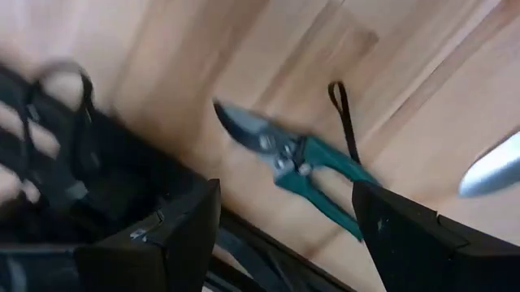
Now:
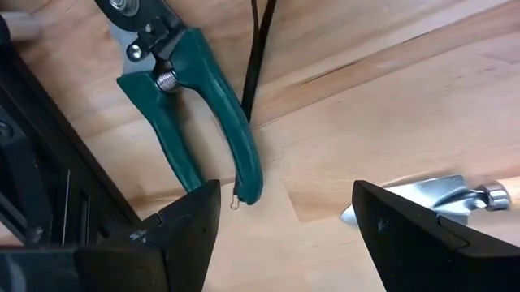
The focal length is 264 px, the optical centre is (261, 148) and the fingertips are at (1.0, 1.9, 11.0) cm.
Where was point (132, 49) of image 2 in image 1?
[277, 163]
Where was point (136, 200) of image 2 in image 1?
[310, 253]
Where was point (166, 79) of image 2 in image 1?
[305, 169]
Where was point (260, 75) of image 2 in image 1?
[354, 136]
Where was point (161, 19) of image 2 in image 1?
[290, 140]
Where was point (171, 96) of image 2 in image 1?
[308, 176]
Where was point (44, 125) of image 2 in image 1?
[245, 230]
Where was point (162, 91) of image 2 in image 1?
[304, 176]
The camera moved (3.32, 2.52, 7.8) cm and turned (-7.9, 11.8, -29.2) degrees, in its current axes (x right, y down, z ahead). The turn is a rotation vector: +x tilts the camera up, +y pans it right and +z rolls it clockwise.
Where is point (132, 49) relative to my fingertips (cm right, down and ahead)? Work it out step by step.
Match in image 1: (277, 163)
Lens distortion: small
Corrected for the turn = (277, 163) rotated by (7.9, -11.8, 29.2) degrees = (224, 120)
Parallax in x = 224 - 132 = 92 px
Pixels from centre = 224 - 261 = -37 px
Depth = (focal length × move right - pixels from centre × move ahead) / parallax = (264 × 3.32 - (-37) × 7.8) / 92 = (876.48 - (-288.6)) / 92 = 1165.08 / 92 = 12.7 cm
Right of the camera = (x - centre x) × depth / focal length = (132 - 261) × 12.7 / 264 = -6.2 cm
Down from the camera = (y - centre y) × depth / focal length = (49 - 148) × 12.7 / 264 = -4.8 cm
From the fingertips = (right, down, depth) - fingertips = (-6.2, -4.8, 12.7) - (1.0, 1.9, 11.0) = (-7.2, -6.7, 1.7) cm
Would closing now pinch that exact spot? no
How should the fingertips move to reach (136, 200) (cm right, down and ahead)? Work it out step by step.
Match in image 1: (310, 253)
Lens distortion: small
Corrected for the turn = (310, 253) rotated by (7.9, -11.8, 29.2) degrees = (210, 211)
Parallax in x = 210 - 136 = 74 px
Pixels from centre = 210 - 261 = -51 px
Depth = (focal length × move right - pixels from centre × move ahead) / parallax = (264 × 3.32 - (-51) × 7.8) / 74 = (876.48 - (-397.8)) / 74 = 1274.28 / 74 = 17.2 cm
Right of the camera = (x - centre x) × depth / focal length = (136 - 261) × 17.2 / 264 = -8.1 cm
Down from the camera = (y - centre y) × depth / focal length = (200 - 148) × 17.2 / 264 = 3.4 cm
From the fingertips = (right, down, depth) - fingertips = (-8.1, 3.4, 17.2) - (1.0, 1.9, 11.0) = (-9.1, 1.5, 6.2) cm
Would closing now pinch that exact spot? no
